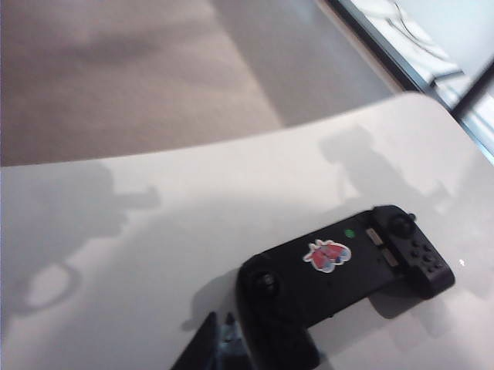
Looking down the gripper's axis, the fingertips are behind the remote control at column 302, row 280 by 189 mm.
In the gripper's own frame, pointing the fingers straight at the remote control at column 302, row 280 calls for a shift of 55 mm to the right and 167 mm down.
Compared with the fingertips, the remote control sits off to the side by 55 mm to the right.
